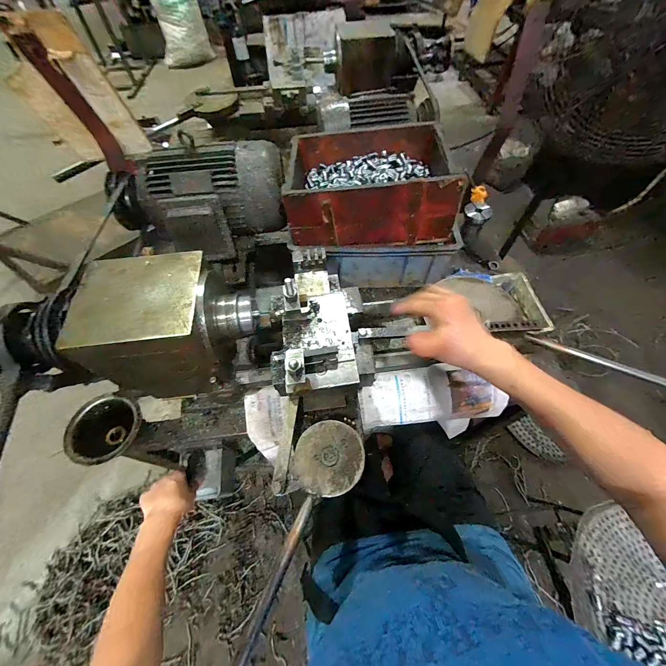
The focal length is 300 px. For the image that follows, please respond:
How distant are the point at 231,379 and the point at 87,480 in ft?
4.096

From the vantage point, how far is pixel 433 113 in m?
0.861

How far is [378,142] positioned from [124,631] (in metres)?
0.963

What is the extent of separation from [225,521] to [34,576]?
68.2 centimetres

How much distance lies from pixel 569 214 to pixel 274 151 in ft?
6.181

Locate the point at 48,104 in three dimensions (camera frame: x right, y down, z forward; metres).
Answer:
(-0.634, -0.509, 0.670)

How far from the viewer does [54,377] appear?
1.548 feet

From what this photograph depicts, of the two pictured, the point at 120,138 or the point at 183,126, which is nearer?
the point at 120,138

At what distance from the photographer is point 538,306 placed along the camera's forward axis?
713mm

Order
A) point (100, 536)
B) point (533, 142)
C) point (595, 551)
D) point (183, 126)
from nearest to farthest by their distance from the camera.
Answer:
1. point (595, 551)
2. point (100, 536)
3. point (183, 126)
4. point (533, 142)

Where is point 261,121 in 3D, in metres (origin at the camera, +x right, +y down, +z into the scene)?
(-0.265, -0.785, 1.113)

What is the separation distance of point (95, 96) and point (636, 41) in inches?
67.92

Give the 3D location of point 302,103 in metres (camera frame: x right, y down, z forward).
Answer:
(-0.104, -0.787, 1.033)

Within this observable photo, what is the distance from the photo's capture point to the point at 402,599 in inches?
12.81

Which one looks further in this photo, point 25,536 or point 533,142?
point 533,142

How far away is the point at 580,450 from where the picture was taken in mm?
309

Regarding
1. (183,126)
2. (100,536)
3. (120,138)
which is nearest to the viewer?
(120,138)

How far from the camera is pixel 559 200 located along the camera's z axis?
180.0cm

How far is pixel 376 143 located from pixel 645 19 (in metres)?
1.047

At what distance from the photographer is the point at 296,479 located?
0.421 metres

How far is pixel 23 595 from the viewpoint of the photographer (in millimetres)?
1046

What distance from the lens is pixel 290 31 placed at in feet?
6.854

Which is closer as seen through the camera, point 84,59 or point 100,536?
point 84,59
